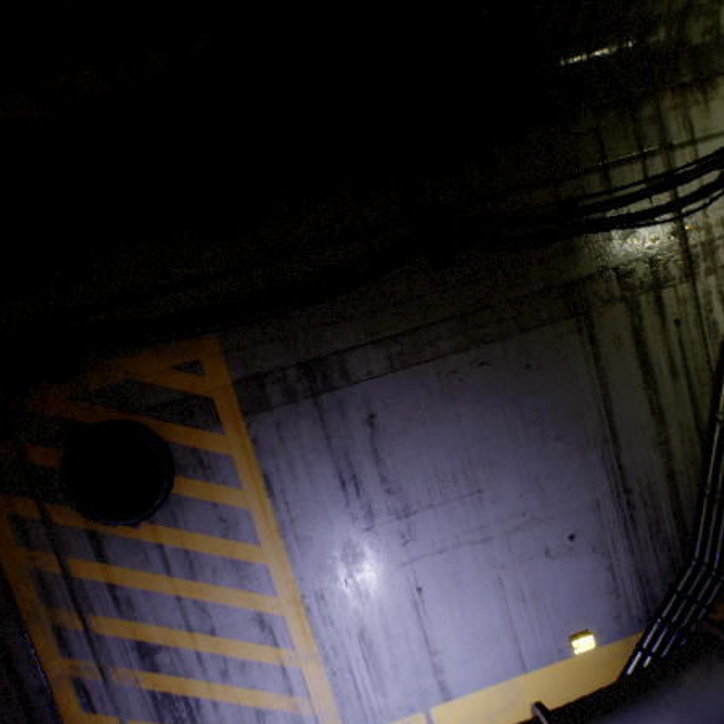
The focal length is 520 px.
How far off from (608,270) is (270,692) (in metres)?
4.51

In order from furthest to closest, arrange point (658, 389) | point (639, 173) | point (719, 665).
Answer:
point (658, 389), point (639, 173), point (719, 665)

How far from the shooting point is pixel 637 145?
416cm

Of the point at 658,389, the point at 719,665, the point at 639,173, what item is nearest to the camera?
the point at 719,665

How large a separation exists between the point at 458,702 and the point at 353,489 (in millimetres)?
2167

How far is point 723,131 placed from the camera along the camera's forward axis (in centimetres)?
424

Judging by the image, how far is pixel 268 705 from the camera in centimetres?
448

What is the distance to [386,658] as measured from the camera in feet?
15.0

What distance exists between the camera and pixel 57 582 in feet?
13.4

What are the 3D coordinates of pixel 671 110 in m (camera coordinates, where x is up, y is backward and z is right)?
(2.07, -4.15, 2.52)

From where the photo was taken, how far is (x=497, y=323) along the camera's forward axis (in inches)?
167

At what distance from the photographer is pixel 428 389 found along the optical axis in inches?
167

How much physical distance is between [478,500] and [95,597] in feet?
10.4

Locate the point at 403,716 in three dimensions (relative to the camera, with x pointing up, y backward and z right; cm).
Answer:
(-304, -467, 35)

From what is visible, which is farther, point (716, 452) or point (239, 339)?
point (716, 452)

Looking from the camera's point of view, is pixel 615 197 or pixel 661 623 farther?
pixel 661 623

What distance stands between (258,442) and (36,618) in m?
2.20

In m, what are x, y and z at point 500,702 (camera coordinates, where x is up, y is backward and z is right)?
(-2.97, -4.77, 1.21)

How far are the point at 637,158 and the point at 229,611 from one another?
498 centimetres

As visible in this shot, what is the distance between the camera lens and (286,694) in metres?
4.49

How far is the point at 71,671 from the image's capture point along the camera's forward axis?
4.22 m

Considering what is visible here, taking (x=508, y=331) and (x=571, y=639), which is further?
(x=571, y=639)

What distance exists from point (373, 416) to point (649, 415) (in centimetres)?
240
